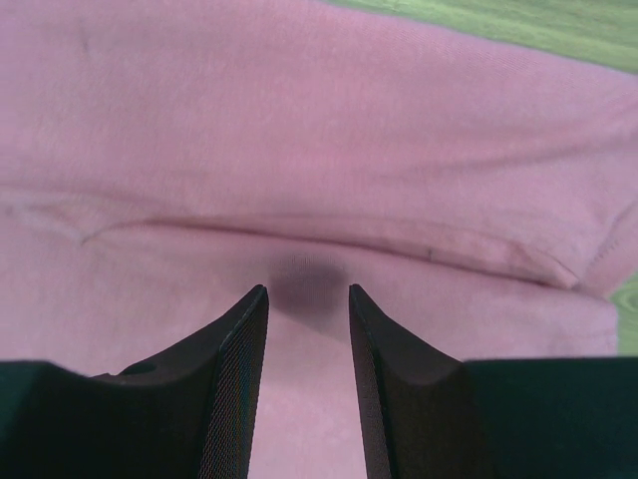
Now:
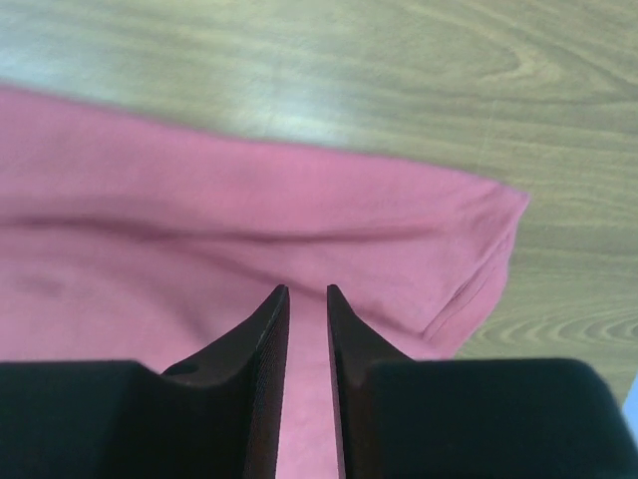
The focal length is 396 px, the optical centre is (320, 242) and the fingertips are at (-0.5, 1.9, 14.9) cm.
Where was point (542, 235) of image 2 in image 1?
out of view
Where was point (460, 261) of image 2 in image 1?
[613, 185]
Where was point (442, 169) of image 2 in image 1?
[594, 65]
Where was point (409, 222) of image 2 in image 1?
[548, 136]
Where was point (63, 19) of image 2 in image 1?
out of view
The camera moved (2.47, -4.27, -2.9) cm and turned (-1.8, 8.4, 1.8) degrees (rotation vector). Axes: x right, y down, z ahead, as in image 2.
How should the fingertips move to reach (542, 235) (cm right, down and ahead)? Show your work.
Match in image 1: out of view, so can't triangulate
Depth ~ 24.7 cm
Right of the camera ~ 14.0 cm
Down from the camera ~ -0.5 cm
From the fingertips = (right, down, depth) - fingertips = (14.0, -0.5, 24.7) - (-0.5, 1.9, 14.9) = (14.5, -2.4, 9.8) cm
Between the fingers? no
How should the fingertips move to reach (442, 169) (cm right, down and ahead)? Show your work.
Match in image 1: (594, 65)
Lens distortion: small
With the camera's turn undone = (594, 65) rotated by (1.8, -8.4, -1.8) degrees = (513, 58)
Disparity in y = 58 - 169 = -111 px
Pixels from centre = 58 - 242 = -184 px
Depth = (focal length * move down - pixels from centre * move ahead) / disparity = (396 * (-4.27) - (-184) * (-2.9)) / (-111) = (-1690.92 - 533.6) / (-111) = -2224.52 / (-111) = 20.0 cm
Right of the camera = (x - centre x) * depth / focal length = (442 - 320) * 20.0 / 396 = 6.2 cm
Down from the camera = (y - centre y) * depth / focal length = (169 - 242) * 20.0 / 396 = -3.7 cm
From the fingertips = (right, down, depth) - fingertips = (6.2, -3.7, 20.0) - (-0.5, 1.9, 14.9) = (6.7, -5.6, 5.1) cm
Between the fingers? no
